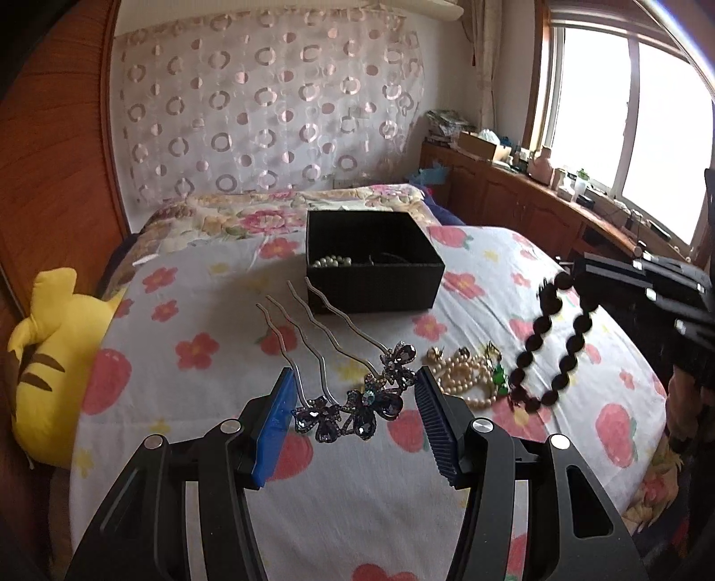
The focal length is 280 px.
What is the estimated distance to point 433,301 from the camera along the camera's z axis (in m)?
0.27

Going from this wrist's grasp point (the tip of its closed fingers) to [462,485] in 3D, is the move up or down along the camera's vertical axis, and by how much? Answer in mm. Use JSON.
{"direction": "down", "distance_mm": 17}

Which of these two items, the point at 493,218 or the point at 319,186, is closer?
the point at 493,218

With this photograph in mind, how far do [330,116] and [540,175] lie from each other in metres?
1.49

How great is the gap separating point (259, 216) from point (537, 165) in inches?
64.22

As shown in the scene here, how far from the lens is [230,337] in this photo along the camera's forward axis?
0.23 m

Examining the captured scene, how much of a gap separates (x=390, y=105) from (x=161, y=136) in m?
1.71

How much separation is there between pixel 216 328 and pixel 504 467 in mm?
253

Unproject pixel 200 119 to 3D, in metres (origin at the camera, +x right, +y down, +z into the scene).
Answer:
(-1.071, -1.264, 1.339)

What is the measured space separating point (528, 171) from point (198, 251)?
1.90 meters

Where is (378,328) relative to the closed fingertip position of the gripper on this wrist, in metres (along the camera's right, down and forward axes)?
(0.020, -0.012, 0.127)

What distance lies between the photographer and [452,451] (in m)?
0.07

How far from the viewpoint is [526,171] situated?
144.4cm

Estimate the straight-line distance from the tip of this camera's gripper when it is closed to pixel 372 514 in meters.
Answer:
0.10

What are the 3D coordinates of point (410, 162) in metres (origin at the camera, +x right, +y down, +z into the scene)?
(0.448, -1.196, 2.070)

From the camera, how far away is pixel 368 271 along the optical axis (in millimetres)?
237

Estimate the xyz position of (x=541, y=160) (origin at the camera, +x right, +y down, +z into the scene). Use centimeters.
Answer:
(113.3, -88.3, 124.1)

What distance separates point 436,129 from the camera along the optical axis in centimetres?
183.4

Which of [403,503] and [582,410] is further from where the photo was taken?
[582,410]

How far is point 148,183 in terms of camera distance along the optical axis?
1441mm

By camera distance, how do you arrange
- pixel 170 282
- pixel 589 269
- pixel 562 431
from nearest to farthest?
1. pixel 589 269
2. pixel 562 431
3. pixel 170 282

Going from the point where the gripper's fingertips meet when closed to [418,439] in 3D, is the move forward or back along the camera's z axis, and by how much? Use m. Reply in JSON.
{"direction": "forward", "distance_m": 0.044}

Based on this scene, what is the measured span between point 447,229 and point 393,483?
1.325ft

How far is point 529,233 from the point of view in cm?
129.3

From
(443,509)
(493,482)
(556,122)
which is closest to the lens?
(493,482)

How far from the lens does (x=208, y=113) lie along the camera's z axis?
133.3 cm

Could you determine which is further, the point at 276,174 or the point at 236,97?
the point at 276,174
